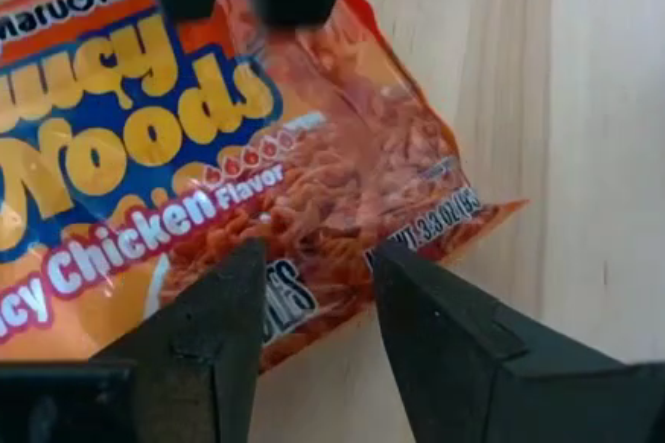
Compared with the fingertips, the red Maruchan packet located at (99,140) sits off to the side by 49 mm left.
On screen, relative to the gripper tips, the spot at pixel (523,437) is lower.
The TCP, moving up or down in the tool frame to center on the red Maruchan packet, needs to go 25 mm up.
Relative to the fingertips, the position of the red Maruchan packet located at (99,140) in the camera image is higher.
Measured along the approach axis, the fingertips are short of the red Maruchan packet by 10 mm.
